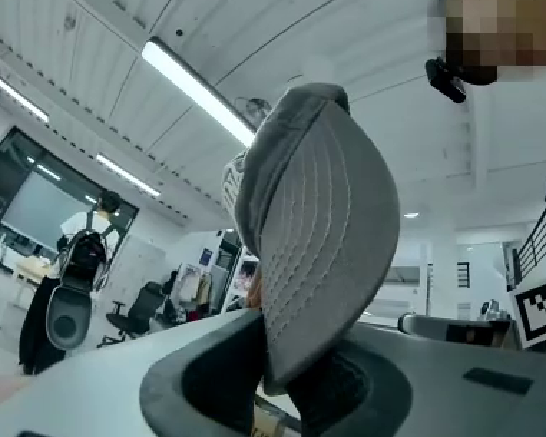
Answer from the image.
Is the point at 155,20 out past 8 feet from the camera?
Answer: No.
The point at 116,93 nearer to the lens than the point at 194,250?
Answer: Yes.
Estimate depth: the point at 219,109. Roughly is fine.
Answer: 5 feet.
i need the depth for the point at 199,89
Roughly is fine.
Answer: 4 feet.
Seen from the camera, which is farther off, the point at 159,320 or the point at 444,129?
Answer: The point at 159,320.
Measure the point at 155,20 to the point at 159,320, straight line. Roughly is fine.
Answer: 18 feet.
